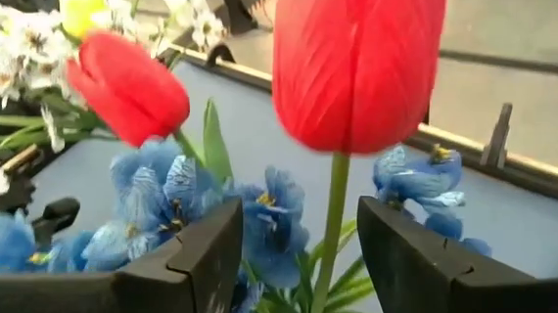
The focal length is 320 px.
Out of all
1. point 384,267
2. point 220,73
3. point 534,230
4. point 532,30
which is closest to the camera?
point 384,267

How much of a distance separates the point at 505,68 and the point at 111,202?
5.997ft

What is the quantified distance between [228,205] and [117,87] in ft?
0.194

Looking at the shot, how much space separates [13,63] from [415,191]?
29.3cm

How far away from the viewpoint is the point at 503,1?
192.5 cm

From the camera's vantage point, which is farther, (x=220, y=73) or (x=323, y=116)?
(x=220, y=73)

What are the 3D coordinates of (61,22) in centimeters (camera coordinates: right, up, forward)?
(-17.1, 10.6, 24.3)

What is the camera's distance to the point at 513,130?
52.40 inches

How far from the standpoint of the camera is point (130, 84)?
0.363 ft

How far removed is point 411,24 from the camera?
2.53 inches

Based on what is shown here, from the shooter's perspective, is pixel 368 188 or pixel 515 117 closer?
pixel 368 188

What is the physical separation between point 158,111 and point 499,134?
38.2 centimetres

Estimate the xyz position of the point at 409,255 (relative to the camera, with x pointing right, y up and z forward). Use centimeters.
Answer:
(3.2, -2.4, 7.8)

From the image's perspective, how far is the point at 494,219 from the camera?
1.096 feet

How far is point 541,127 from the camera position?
1300 mm

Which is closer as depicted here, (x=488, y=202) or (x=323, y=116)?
(x=323, y=116)

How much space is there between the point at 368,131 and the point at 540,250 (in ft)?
1.108

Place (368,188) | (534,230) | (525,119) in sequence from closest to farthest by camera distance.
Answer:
(534,230)
(368,188)
(525,119)

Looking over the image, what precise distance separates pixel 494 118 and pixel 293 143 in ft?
4.263

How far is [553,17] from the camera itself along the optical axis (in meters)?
1.699

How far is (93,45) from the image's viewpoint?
0.109m

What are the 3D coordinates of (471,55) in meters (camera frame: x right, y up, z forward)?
(1.043, 0.550, 1.716)

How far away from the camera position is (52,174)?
0.675 m
